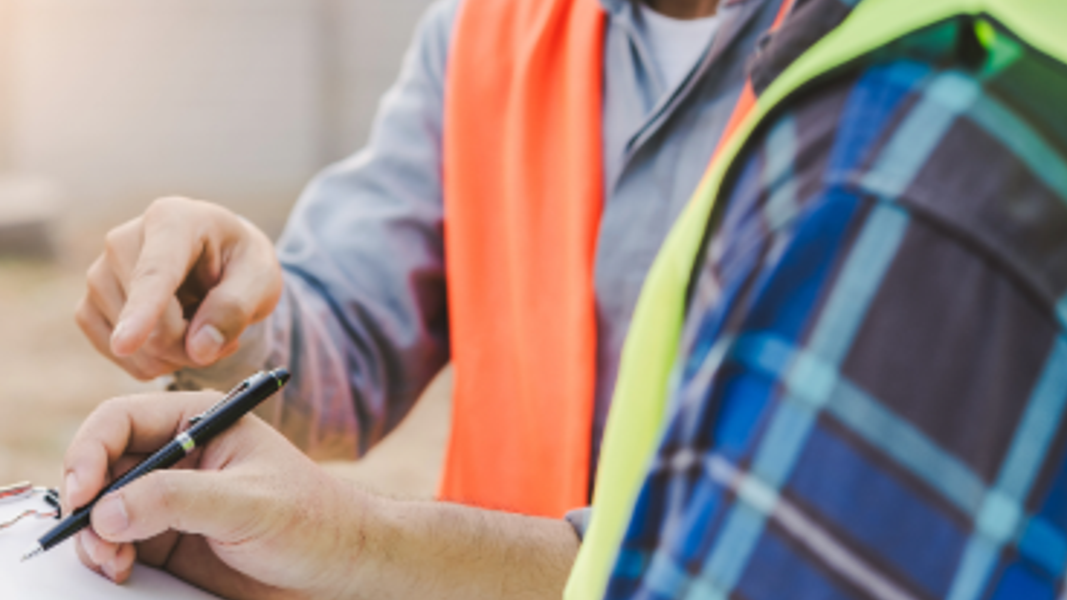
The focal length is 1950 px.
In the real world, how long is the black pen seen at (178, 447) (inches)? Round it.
I make the black pen seen at (178, 447) about 5 inches.

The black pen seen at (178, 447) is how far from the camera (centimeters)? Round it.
That's 80 centimeters.

